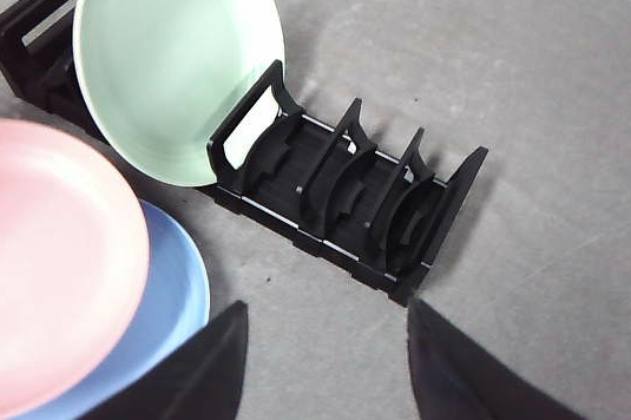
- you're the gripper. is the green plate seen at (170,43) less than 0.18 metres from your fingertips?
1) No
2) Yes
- 1) No
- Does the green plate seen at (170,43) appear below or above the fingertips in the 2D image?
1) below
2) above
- 2) above
